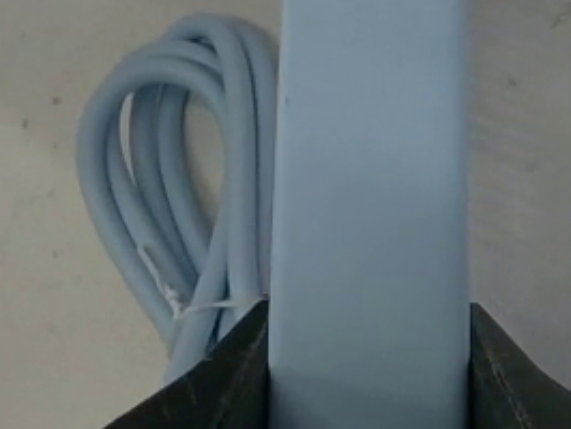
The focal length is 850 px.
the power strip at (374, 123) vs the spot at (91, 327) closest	power strip at (374, 123)
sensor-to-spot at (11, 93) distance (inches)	12
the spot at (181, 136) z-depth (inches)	10
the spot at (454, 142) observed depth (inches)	4
